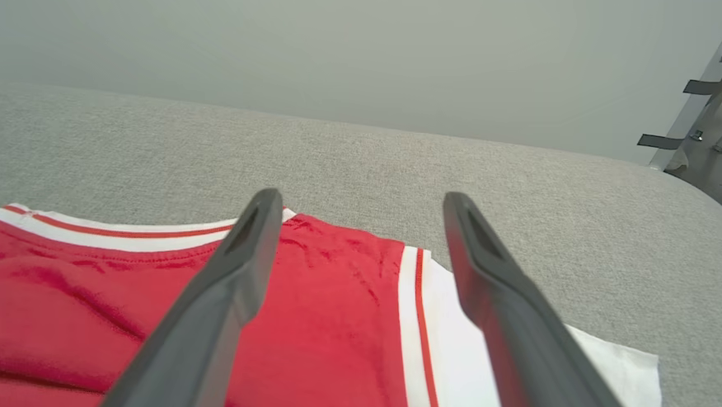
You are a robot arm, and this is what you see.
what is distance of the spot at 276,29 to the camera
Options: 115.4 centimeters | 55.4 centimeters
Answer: 55.4 centimeters
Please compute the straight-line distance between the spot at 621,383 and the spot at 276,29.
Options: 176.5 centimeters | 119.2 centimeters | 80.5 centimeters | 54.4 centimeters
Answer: 54.4 centimeters
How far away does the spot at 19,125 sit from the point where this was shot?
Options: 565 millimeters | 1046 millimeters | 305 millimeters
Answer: 305 millimeters
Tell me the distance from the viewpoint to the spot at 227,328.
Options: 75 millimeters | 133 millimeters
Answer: 75 millimeters
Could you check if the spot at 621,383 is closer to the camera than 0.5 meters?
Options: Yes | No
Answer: Yes
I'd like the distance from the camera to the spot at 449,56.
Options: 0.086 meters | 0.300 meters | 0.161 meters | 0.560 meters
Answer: 0.560 meters
